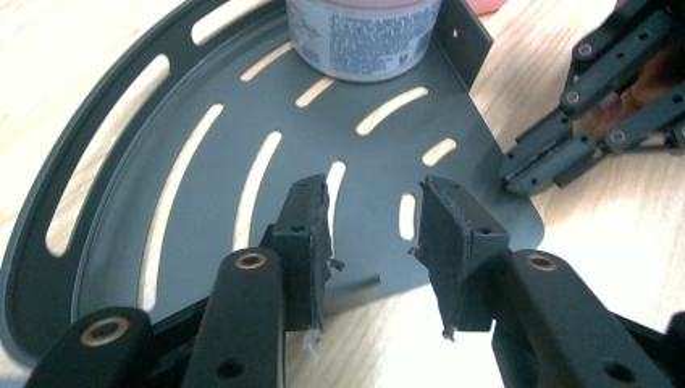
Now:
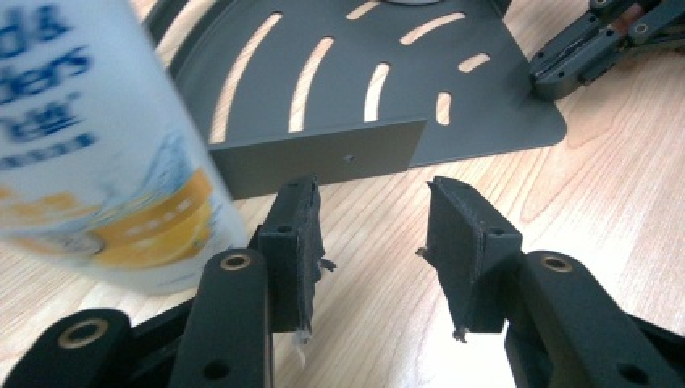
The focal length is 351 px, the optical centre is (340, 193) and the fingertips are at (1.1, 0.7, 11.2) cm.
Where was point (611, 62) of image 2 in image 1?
[587, 166]
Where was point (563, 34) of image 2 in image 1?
[533, 133]
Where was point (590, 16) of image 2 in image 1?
[562, 117]
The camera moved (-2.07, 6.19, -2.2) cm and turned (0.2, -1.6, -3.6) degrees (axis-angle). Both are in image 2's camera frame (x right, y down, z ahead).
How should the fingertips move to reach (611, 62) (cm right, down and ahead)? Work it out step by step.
Match in image 1: (587, 166)
Lens distortion: small
With the camera's turn undone = (587, 166) rotated by (-0.2, 1.6, 3.6) degrees = (603, 183)
Disparity in y = 183 − 62 = 121 px
Pixels from centre = 183 − 193 = -10 px
Depth = (focal length × move down − pixels from centre × move ahead) / disparity = (351 × 6.19 − (-10) × (-2.2)) / 121 = (2172.69 − 22) / 121 = 2150.69 / 121 = 17.8 cm
Right of the camera ≈ 13.9 cm
Down from the camera ≈ -6.7 cm
Offset = (right, down, depth) − fingertips = (13.9, -6.7, 17.8) − (1.1, 0.7, 11.2) = (12.8, -7.4, 6.6) cm
If I closed now, would that point be between the fingertips? no
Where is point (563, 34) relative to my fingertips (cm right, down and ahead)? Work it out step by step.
Match in image 1: (533, 133)
Lens distortion: small
With the camera's turn undone = (533, 133) rotated by (-0.2, 1.6, 3.6) degrees = (549, 146)
Disparity in y = 146 − 34 = 112 px
Pixels from centre = 146 − 193 = -47 px
Depth = (focal length × move down − pixels from centre × move ahead) / disparity = (351 × 6.19 − (-47) × (-2.2)) / 112 = (2172.69 − 103.4) / 112 = 2069.29 / 112 = 18.5 cm
Right of the camera ≈ 11.9 cm
Down from the camera ≈ -8.5 cm
Offset = (right, down, depth) − fingertips = (11.9, -8.5, 18.5) − (1.1, 0.7, 11.2) = (10.8, -9.2, 7.3) cm
If I closed now, would that point be between the fingertips? no
